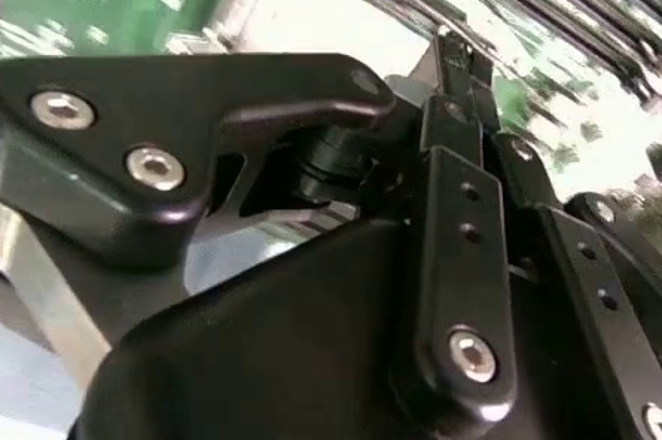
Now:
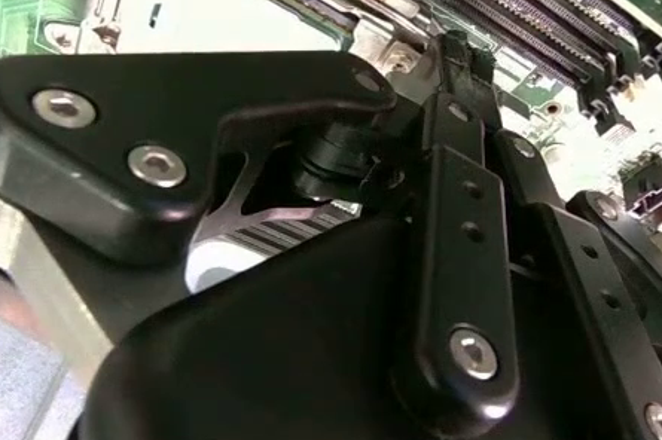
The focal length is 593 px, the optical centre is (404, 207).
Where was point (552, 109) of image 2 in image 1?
[594, 96]
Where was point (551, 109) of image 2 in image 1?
[593, 96]
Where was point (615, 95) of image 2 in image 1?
[653, 78]
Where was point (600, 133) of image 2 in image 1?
[642, 106]
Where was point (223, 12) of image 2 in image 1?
[333, 17]
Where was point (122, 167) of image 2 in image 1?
on the gripper
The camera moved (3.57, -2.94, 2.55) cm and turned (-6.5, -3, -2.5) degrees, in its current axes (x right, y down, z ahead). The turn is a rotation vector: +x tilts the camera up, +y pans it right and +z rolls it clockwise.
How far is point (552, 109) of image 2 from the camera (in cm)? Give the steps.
In image 1: (594, 96)
Lens distortion: small
Without the rotation = (594, 96) rotated by (6.5, 3, 2.5) degrees = (641, 31)
Parallax in x = 641 - 552 = 89 px
Pixels from centre = 641 - 404 = 237 px
Depth = (focal length * move right - pixels from centre * move ahead) / parallax = (593 * 3.57 - 237 * 2.55) / 89 = (2117.01 - 604.35) / 89 = 1512.66 / 89 = 17.0 cm
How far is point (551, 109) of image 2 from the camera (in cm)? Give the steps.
In image 1: (593, 96)
Lens distortion: small
Without the rotation = (593, 96) rotated by (6.5, 3, 2.5) degrees = (640, 31)
Parallax in x = 640 - 551 = 89 px
Pixels from centre = 640 - 404 = 236 px
Depth = (focal length * move right - pixels from centre * move ahead) / parallax = (593 * 3.57 - 236 * 2.55) / 89 = (2117.01 - 601.8) / 89 = 1515.21 / 89 = 17.0 cm
